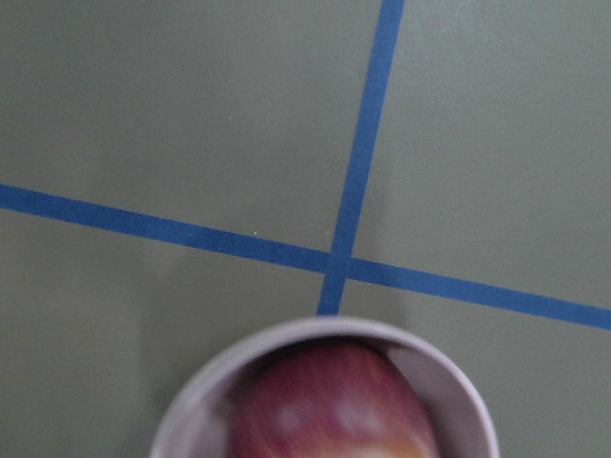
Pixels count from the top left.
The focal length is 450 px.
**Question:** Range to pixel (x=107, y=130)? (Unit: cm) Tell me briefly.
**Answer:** About 19.2 cm.

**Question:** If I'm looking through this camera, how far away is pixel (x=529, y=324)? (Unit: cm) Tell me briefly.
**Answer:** About 22.2 cm from the camera.

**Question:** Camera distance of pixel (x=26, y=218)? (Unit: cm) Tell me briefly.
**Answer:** 19.2 cm from the camera.

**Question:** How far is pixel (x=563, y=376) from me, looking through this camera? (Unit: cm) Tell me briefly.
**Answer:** Estimated at 22.7 cm.

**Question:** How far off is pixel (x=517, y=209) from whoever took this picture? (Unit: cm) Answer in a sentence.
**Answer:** The camera is 21.5 cm from pixel (x=517, y=209).

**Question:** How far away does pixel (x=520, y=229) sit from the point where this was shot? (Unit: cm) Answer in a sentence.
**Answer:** It's roughly 21.6 cm from the lens.

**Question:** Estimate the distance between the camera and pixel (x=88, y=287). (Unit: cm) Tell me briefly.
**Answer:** About 19.8 cm from the camera.

